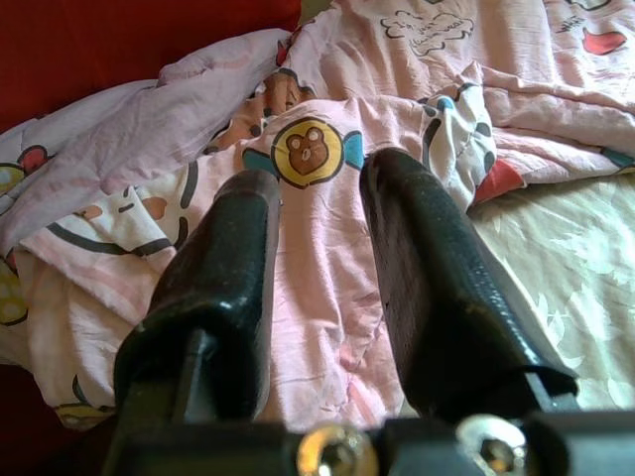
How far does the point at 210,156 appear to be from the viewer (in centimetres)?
41.9

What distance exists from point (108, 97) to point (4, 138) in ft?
0.402

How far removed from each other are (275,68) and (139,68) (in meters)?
0.187

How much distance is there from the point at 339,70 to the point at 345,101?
154 millimetres

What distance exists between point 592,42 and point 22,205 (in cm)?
79.4

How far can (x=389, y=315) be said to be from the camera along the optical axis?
95 millimetres

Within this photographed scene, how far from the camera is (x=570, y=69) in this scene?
1.812 feet

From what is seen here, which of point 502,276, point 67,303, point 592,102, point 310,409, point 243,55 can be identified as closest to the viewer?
point 502,276

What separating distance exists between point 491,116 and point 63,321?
1.648 feet

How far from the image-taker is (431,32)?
614mm

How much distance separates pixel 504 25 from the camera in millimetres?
609

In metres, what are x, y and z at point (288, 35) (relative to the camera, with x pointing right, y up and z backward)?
(-0.043, 0.325, -0.638)

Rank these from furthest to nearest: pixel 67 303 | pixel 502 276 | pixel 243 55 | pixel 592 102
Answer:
1. pixel 243 55
2. pixel 592 102
3. pixel 67 303
4. pixel 502 276

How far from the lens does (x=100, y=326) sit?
1.148ft

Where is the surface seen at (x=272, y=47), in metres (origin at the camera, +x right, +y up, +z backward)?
(-0.063, 0.282, -0.590)

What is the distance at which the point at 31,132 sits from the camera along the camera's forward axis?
0.449m

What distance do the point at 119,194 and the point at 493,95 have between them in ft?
1.418

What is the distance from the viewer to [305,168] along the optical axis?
1.225 feet

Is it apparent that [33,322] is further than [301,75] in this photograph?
No

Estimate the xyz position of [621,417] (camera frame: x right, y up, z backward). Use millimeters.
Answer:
(44, -26, -57)

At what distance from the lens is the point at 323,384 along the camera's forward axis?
30.7 cm

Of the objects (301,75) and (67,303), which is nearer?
(67,303)

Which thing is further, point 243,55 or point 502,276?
point 243,55
